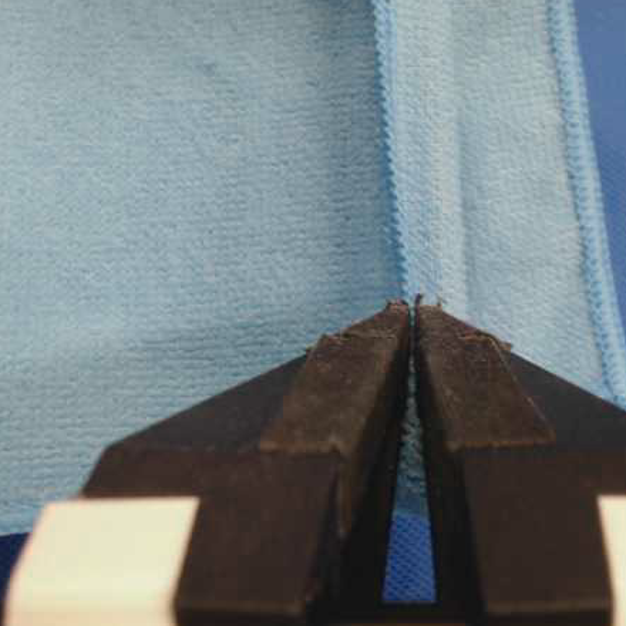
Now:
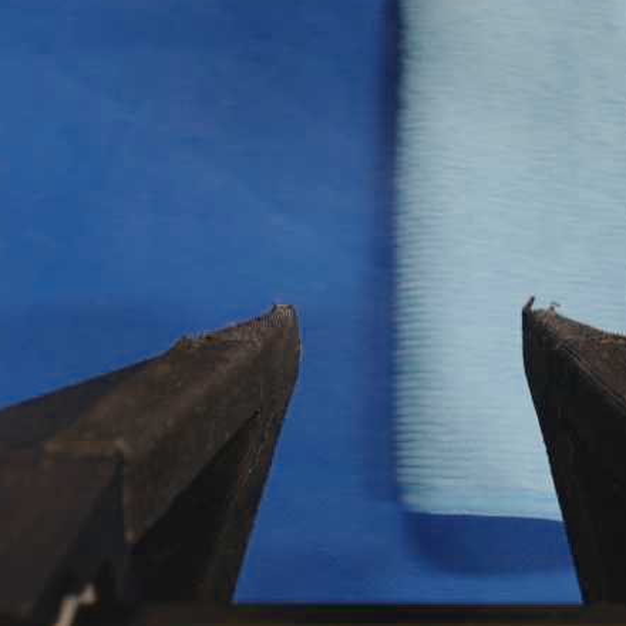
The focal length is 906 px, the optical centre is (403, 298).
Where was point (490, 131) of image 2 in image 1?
[5, 87]
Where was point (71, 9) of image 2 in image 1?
out of view
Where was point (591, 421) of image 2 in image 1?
on the gripper
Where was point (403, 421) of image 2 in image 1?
out of view
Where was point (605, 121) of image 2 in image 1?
[135, 62]
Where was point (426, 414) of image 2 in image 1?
out of view
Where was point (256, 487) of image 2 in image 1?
on the gripper
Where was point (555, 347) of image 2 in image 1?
on the gripper
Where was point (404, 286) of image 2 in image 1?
out of view
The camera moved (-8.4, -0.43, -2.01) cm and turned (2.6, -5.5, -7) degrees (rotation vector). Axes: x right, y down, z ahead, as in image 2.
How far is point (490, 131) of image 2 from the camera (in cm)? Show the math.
In image 1: (5, 87)
Lens distortion: small
Corrected for the turn = (5, 87) rotated by (-2.6, 5.5, 7) degrees = (133, 97)
Disparity in x = 133 - 490 = -357 px
Pixels from centre = 133 - 403 = -270 px
Depth = (focal length * move right - pixels from centre * move ahead) / disparity = (906 * (-8.4) - (-270) * (-2.01)) / (-357) = (-7610.4 - 542.7) / (-357) = -8153.1 / (-357) = 22.8 cm
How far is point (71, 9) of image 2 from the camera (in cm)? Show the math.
In image 1: out of view, so can't triangulate
Estimated depth ~ 24.7 cm
